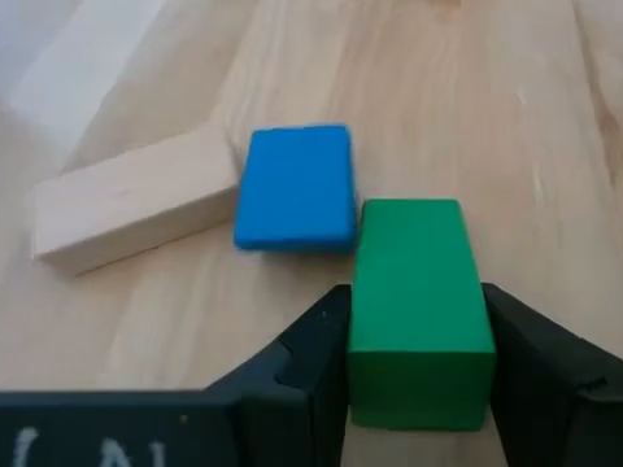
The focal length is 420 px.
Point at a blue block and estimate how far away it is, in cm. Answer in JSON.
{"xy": [296, 186], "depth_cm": 11.1}
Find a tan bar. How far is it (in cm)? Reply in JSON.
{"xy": [133, 201], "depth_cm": 12.2}
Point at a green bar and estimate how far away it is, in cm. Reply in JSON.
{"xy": [418, 305], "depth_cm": 8.8}
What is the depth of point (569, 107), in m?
0.146
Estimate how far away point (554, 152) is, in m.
0.137
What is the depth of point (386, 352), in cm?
7.9
